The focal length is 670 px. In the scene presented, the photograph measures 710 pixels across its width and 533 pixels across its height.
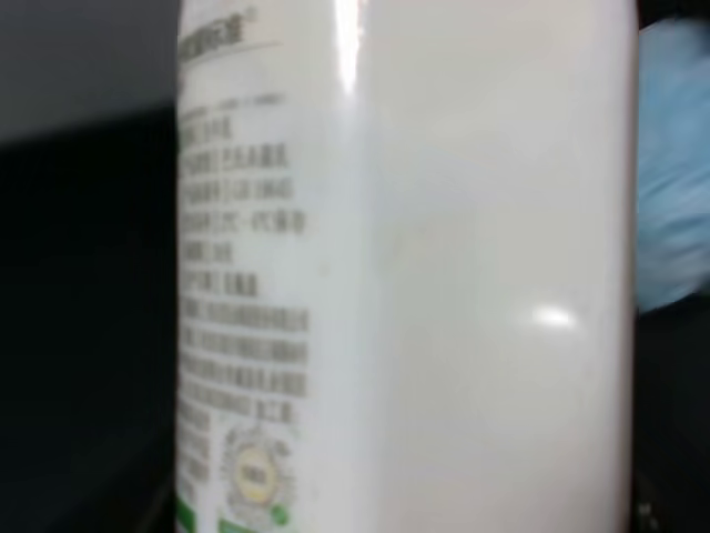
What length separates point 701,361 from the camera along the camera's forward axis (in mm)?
367

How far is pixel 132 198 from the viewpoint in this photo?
38.7cm

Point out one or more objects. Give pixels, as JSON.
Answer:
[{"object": "bottle", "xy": [444, 279]}]

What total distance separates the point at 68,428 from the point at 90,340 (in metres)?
0.045

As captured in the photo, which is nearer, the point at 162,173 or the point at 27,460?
the point at 27,460

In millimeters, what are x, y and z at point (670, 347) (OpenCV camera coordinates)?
(172, 45, 369)

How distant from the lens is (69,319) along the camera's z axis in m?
0.355

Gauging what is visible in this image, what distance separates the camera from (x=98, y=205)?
0.383 m

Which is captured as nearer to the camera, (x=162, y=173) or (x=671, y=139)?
(x=671, y=139)

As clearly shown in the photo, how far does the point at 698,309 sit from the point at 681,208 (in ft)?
0.301

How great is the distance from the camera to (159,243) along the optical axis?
377 mm

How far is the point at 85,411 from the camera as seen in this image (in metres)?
0.335

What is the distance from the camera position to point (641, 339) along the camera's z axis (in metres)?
0.370

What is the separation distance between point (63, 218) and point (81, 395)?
10.3 cm

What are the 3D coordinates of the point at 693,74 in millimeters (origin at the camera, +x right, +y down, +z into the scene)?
(167, -92, 335)

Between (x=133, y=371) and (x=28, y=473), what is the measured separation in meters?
0.065

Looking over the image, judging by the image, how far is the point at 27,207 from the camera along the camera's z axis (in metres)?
0.378
